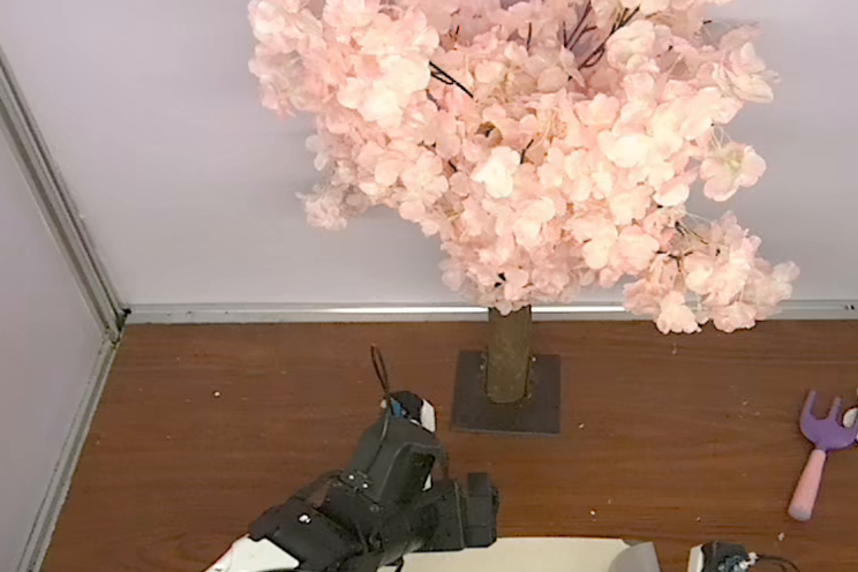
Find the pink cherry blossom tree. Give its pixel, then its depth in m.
(565, 118), 0.659 m
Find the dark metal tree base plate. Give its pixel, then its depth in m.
(473, 406), 1.125 m
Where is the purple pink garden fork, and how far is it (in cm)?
(830, 431), 107.5 cm
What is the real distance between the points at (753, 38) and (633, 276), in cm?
27.3
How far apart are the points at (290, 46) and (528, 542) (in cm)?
61.2
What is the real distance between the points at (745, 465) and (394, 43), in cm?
69.6
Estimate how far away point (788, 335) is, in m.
1.208
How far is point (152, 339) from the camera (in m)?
1.268
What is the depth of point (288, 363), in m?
1.180
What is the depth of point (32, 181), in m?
1.054
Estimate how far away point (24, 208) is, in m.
1.082
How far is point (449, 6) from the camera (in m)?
0.783
